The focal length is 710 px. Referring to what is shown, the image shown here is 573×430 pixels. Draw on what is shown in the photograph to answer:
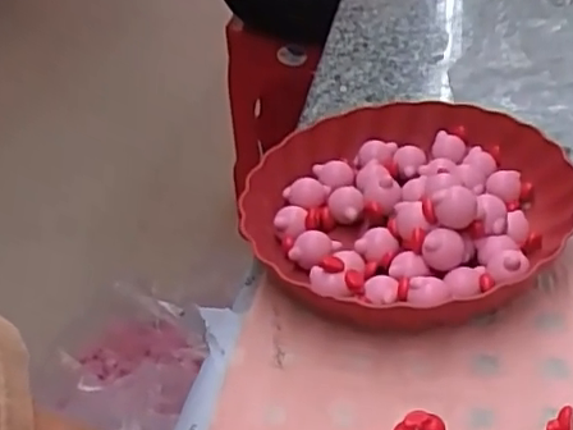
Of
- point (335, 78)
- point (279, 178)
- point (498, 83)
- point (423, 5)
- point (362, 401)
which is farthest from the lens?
point (423, 5)

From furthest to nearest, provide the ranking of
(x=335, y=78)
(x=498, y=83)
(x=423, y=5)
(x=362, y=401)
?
(x=423, y=5), (x=335, y=78), (x=498, y=83), (x=362, y=401)

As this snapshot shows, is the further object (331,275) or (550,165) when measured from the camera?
(550,165)

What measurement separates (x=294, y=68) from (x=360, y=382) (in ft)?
4.009

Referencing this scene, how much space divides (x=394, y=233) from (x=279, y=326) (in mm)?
109

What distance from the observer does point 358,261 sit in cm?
51.5

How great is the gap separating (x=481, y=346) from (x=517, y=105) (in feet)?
1.039

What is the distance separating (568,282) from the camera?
0.482 metres

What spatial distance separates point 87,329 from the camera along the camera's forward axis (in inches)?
54.32

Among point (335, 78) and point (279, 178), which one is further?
point (335, 78)

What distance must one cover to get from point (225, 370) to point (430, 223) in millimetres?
171

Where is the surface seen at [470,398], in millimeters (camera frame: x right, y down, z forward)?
(113, 114, 424)

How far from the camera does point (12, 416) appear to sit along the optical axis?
0.311 m

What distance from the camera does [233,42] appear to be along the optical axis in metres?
1.738

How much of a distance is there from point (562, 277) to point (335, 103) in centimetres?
34.6

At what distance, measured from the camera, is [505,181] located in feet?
1.821

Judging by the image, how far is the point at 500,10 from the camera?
0.759m

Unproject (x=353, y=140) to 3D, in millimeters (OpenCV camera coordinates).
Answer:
(58, -63, 614)

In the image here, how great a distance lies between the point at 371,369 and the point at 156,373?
0.749 metres

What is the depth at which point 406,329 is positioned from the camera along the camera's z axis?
457 millimetres

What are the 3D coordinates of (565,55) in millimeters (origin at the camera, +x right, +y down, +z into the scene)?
(277, -159, 693)

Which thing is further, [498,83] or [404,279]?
[498,83]

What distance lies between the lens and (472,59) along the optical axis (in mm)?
747
